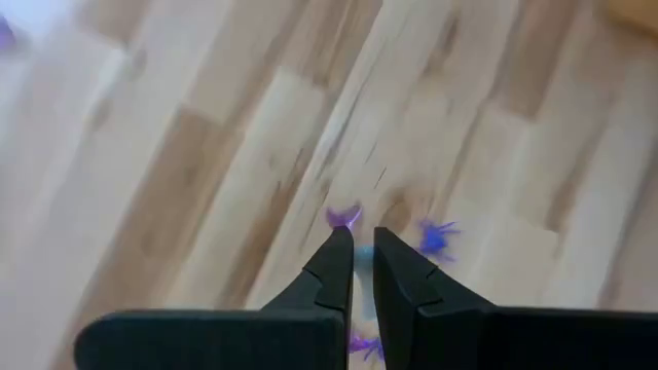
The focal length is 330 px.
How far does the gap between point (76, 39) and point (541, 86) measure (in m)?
0.308

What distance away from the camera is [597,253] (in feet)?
0.761

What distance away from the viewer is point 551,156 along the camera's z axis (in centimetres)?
23.3

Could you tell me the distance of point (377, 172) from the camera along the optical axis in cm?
21.8

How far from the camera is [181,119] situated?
0.205 meters

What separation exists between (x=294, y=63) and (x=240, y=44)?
3.6cm

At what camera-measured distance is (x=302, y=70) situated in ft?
0.710

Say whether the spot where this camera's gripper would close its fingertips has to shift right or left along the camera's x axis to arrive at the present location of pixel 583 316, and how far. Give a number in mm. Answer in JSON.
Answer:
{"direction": "right", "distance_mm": 17}

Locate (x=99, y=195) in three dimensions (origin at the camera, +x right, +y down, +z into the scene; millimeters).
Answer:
(-138, 5, 197)

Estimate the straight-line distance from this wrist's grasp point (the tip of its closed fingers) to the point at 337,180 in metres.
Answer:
0.107

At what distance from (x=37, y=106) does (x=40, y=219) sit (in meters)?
0.067

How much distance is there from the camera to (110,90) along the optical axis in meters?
0.202

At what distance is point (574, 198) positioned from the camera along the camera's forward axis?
23.2 centimetres

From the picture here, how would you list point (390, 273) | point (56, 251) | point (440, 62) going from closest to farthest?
point (390, 273), point (56, 251), point (440, 62)

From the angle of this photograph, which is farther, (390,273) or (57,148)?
(57,148)

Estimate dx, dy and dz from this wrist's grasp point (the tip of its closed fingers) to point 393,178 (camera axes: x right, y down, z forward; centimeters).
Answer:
(3.1, -2.5, 10.9)

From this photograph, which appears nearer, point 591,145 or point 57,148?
point 57,148

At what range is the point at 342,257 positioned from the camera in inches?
3.15

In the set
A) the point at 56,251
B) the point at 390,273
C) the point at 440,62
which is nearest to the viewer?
the point at 390,273

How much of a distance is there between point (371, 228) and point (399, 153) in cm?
5.3

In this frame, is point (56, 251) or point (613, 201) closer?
point (56, 251)

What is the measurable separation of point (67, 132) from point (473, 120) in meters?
0.258

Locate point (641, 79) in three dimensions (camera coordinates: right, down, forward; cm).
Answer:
(23.0, -8.0, 24.5)

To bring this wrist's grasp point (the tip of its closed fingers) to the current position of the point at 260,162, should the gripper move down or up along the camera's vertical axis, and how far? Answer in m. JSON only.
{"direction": "up", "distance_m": 0.035}

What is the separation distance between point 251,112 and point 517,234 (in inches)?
7.70

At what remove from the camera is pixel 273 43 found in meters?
0.215

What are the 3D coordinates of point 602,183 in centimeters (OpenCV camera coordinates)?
(19.5, -0.3, 23.6)
